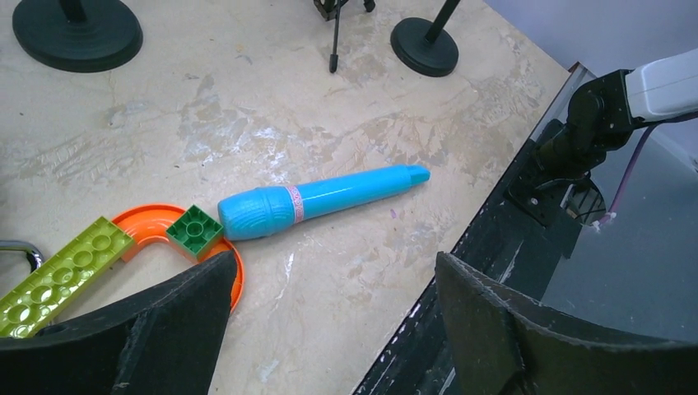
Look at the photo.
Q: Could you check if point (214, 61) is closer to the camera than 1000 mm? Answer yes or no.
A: Yes
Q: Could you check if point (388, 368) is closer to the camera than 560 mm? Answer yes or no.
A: Yes
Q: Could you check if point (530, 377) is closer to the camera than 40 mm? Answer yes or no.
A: No
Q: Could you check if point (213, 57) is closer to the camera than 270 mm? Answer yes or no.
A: No
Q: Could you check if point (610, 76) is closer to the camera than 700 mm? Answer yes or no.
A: Yes
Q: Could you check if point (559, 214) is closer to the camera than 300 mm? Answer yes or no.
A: No
